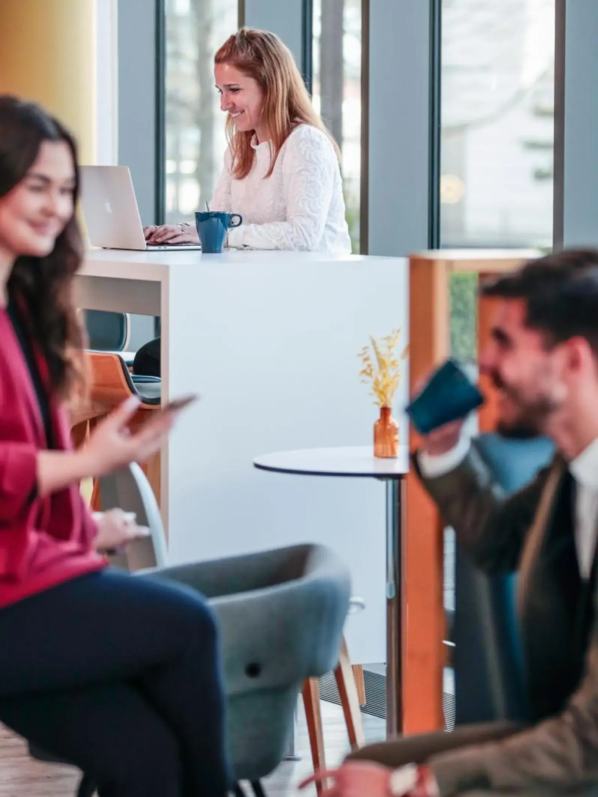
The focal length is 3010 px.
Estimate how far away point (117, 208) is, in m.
7.970
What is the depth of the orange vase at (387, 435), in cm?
609.5
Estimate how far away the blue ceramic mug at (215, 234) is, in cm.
725.7
